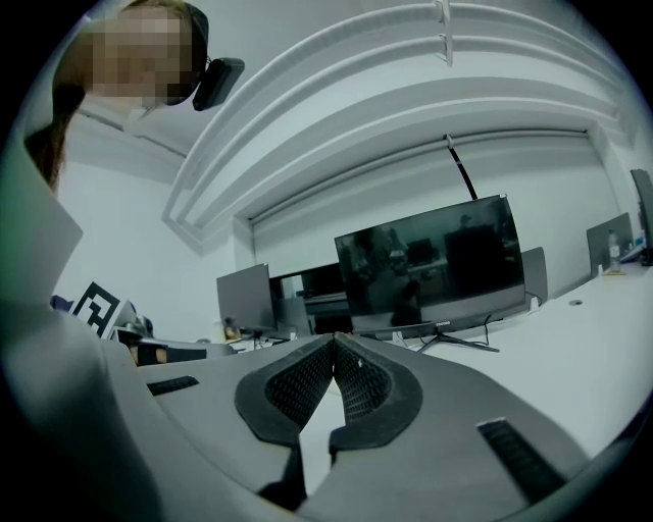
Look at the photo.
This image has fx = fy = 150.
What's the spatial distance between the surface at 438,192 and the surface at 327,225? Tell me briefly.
They're about 72.8 centimetres apart.
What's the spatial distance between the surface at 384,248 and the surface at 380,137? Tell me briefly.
They're about 70.6 centimetres apart.
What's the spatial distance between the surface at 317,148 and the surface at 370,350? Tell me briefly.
They're about 116.2 centimetres apart.
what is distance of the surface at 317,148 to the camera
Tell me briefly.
Depth: 90.2 centimetres.
